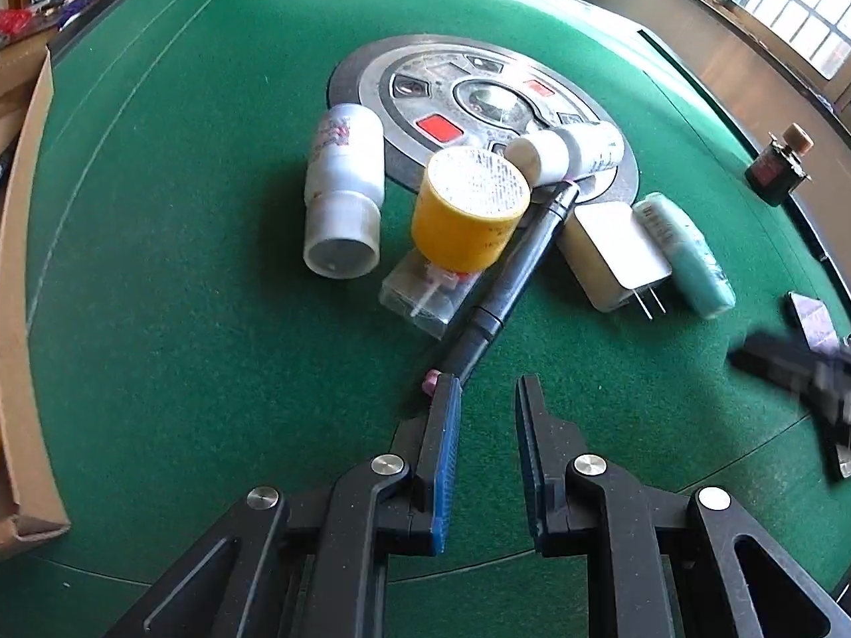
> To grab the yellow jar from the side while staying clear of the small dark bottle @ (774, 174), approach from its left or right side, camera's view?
left
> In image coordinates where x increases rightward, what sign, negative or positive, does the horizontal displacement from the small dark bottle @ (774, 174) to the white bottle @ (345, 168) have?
negative
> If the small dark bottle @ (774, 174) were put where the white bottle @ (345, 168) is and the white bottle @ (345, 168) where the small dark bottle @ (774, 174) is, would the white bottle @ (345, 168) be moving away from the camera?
yes
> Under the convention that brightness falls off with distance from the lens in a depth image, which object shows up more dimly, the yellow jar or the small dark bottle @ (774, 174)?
the small dark bottle
